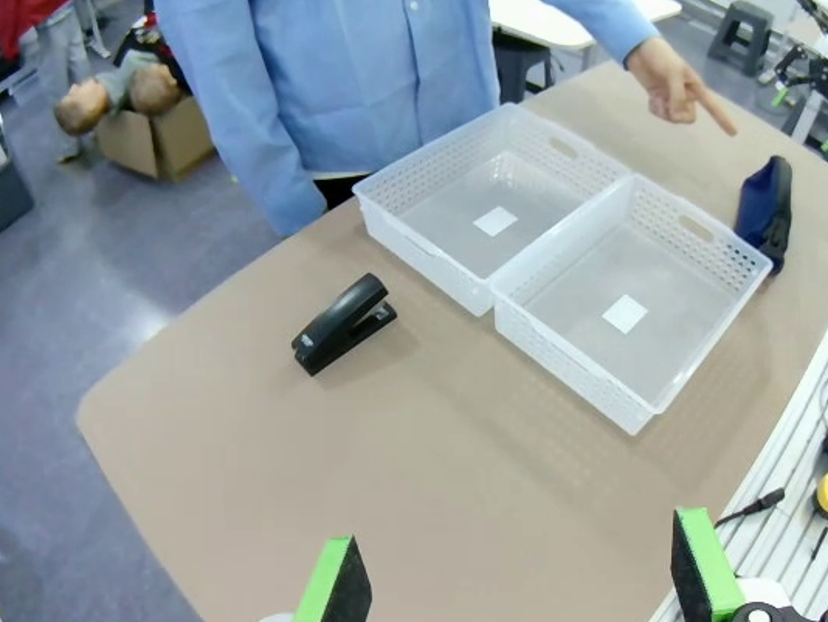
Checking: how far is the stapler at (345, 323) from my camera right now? 562 mm
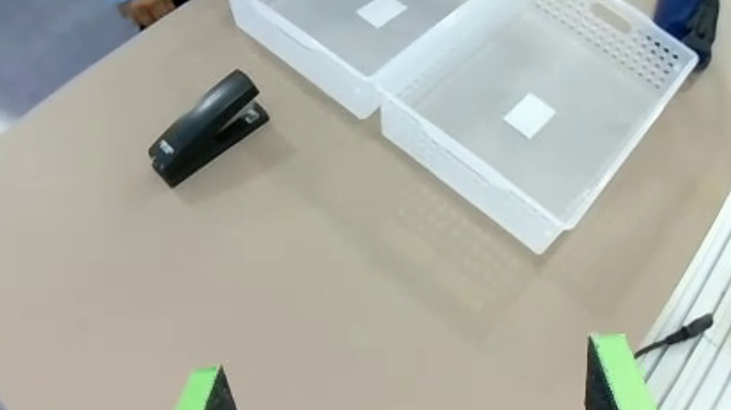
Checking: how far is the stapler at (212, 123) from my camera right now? 562 mm
